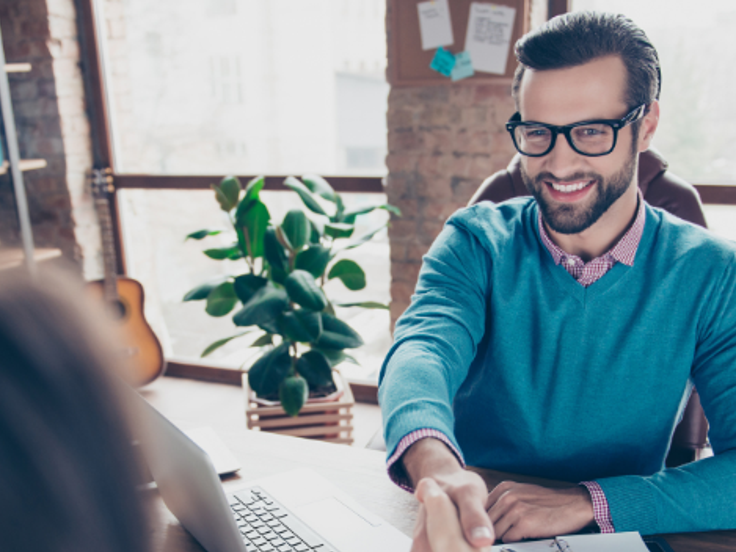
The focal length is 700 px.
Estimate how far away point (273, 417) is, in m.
2.40
